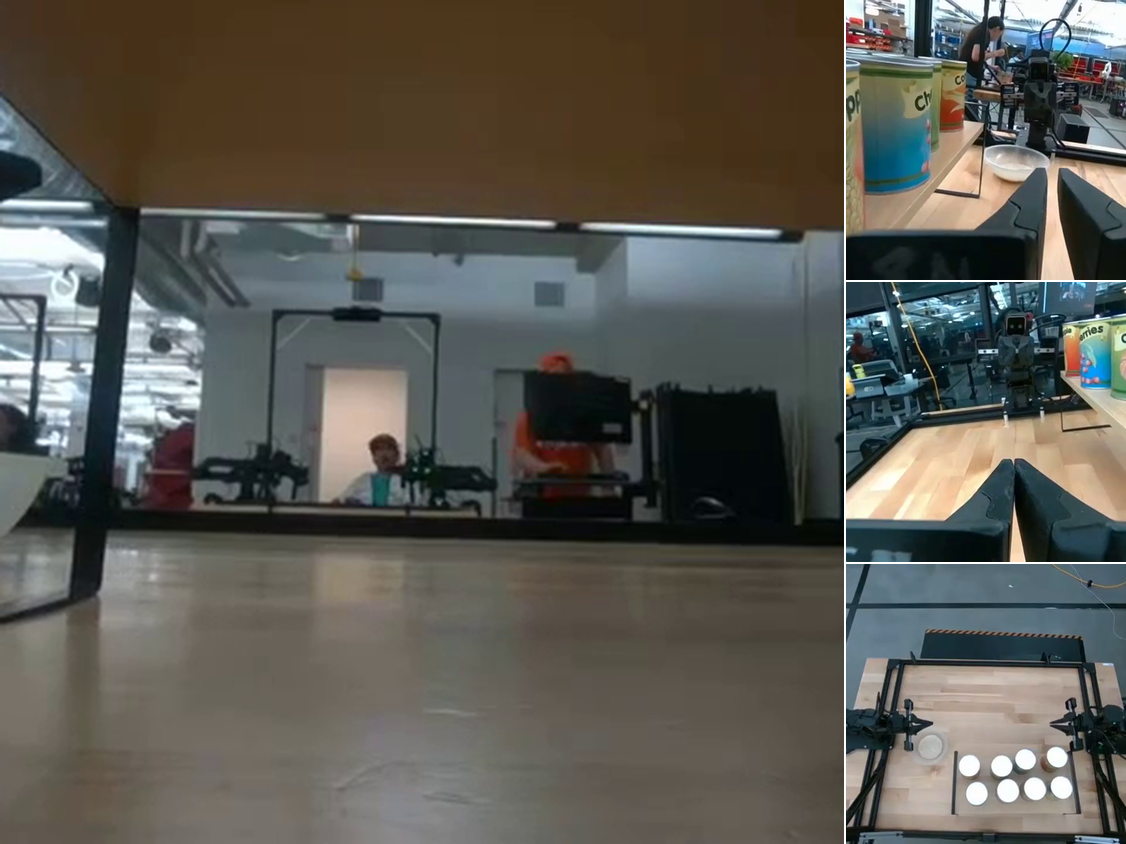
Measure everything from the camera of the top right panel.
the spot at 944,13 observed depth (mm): 4942
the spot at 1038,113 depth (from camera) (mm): 720
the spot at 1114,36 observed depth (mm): 4996
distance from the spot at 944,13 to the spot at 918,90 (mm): 5344
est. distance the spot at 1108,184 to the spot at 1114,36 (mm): 5547
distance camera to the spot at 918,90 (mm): 196
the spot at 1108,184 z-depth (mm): 585
